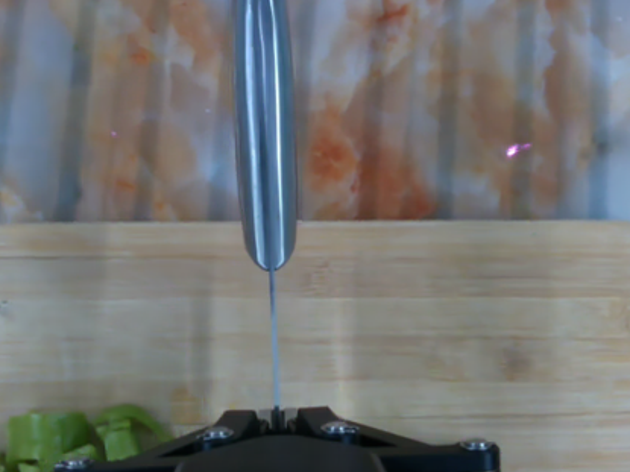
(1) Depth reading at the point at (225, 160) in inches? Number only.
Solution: 14.5
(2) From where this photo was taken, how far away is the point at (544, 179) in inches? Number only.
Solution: 14.7
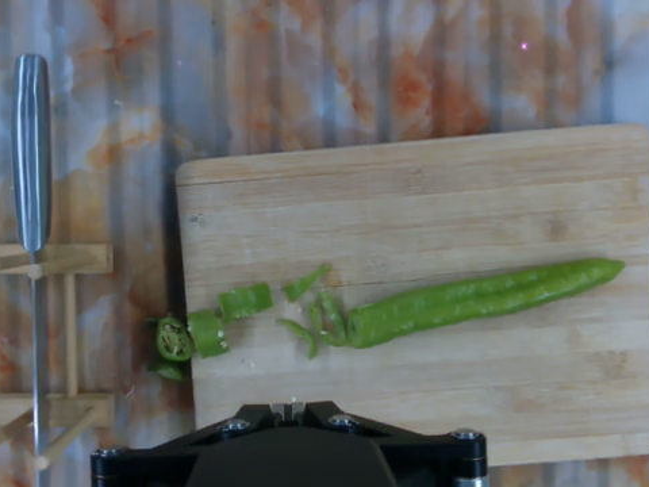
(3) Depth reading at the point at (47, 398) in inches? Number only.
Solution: 17.7
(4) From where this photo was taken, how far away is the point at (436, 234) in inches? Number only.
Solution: 17.3
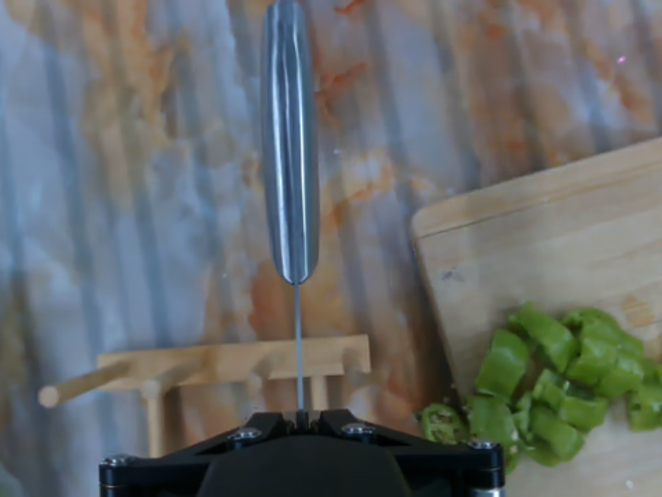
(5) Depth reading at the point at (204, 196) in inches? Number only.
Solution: 15.1
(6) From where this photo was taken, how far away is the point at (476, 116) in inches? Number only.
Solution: 15.2
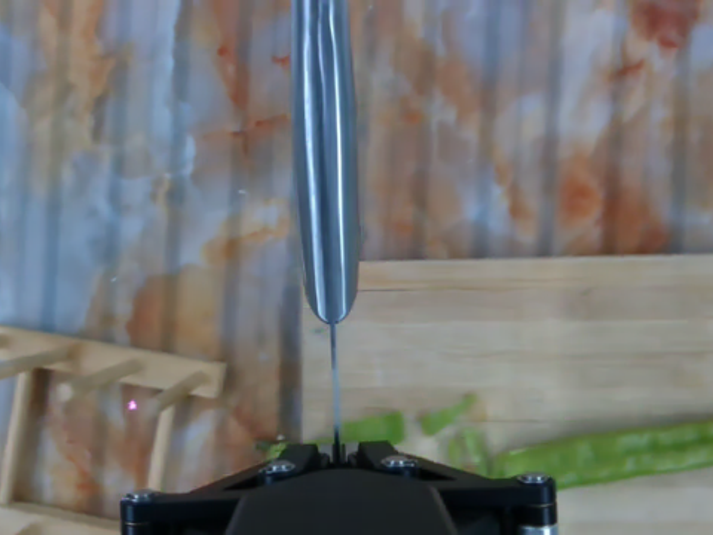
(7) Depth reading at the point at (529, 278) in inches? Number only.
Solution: 16.3
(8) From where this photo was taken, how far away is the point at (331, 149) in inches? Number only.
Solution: 6.1
